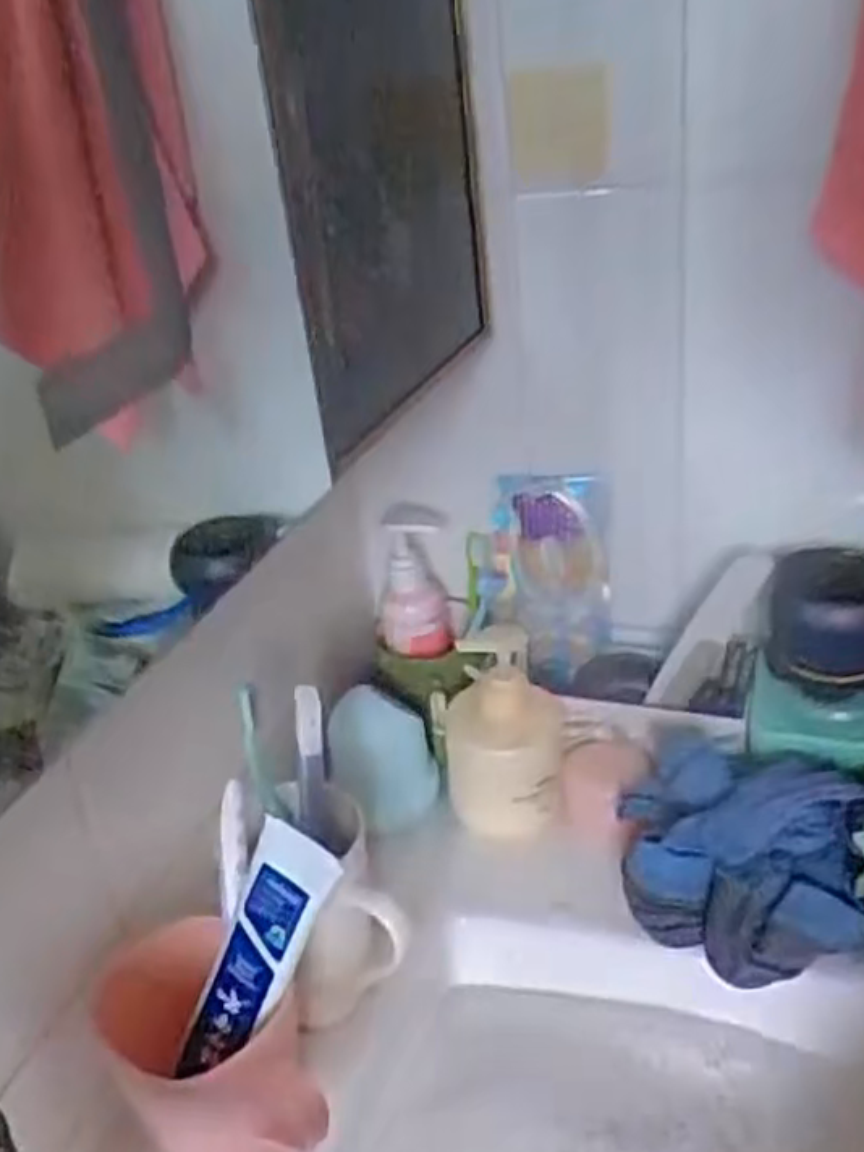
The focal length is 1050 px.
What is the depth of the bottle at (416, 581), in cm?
74.7
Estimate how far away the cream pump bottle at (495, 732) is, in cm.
67.3
